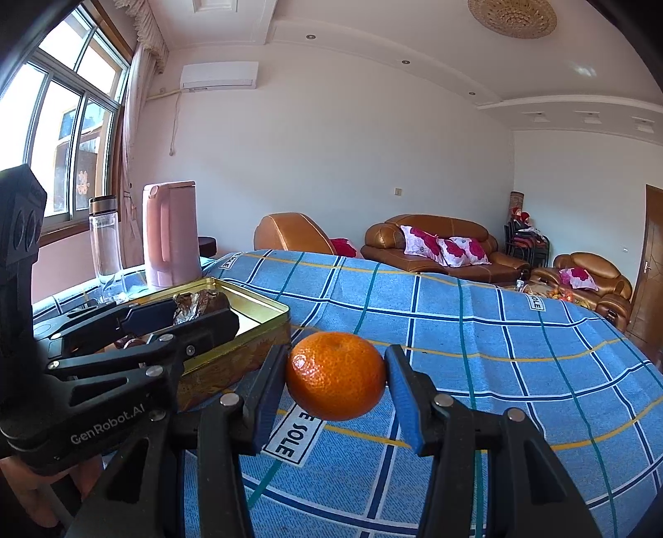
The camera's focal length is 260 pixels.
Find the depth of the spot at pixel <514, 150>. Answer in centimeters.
About 321.9 cm.
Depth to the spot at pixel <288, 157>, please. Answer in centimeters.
It's 232.4 cm away.
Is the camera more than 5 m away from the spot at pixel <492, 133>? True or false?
false
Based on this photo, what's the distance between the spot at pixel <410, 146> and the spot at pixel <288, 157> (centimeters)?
I'd say 149.3 cm.
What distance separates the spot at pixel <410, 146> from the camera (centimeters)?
Its depth is about 268.3 cm.
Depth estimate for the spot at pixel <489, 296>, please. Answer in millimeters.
That's 378 mm.
